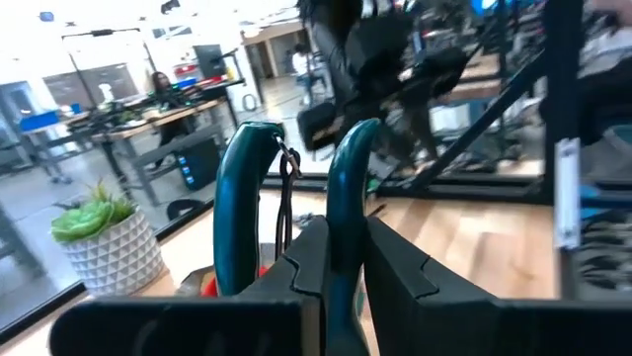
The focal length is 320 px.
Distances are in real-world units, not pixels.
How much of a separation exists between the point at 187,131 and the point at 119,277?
356.1 cm

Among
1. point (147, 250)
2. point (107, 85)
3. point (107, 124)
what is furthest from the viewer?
point (107, 85)

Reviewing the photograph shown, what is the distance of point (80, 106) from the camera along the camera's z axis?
4.286 m

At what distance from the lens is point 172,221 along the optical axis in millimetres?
778

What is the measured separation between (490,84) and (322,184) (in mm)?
1088

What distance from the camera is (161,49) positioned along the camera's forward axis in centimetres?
460.5

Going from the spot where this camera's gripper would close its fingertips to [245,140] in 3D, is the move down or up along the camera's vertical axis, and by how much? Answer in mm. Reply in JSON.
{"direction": "up", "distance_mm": 32}

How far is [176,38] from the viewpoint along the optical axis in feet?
15.346

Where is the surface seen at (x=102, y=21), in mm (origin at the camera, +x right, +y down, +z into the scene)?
(-2886, -2126, 4221)

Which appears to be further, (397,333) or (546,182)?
(546,182)

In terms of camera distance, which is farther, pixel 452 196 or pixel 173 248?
pixel 173 248

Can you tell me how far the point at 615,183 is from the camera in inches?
19.78

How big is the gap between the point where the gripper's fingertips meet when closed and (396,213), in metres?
0.521

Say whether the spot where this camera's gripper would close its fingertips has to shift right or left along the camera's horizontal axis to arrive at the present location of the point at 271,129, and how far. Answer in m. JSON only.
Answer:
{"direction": "left", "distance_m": 0.026}

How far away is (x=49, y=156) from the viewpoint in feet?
13.996

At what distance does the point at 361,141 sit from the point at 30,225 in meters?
4.926

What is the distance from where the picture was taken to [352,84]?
0.330m

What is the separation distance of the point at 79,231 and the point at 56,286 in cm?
258.8

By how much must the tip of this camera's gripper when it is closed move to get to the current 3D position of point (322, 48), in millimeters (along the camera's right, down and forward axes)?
(-5, -169, 255)

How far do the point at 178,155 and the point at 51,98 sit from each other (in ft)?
7.235

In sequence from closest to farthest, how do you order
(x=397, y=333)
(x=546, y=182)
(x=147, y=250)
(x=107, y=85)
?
(x=397, y=333)
(x=546, y=182)
(x=147, y=250)
(x=107, y=85)

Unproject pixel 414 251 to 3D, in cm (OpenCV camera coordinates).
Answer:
(2.4, 1.7, 7.8)

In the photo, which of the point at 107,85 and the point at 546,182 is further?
the point at 107,85

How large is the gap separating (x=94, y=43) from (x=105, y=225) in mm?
4908

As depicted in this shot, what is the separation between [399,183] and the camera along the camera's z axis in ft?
2.169

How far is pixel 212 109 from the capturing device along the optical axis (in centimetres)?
399.9

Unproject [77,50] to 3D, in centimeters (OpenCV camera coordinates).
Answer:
(-315.8, -169.9, 414.6)
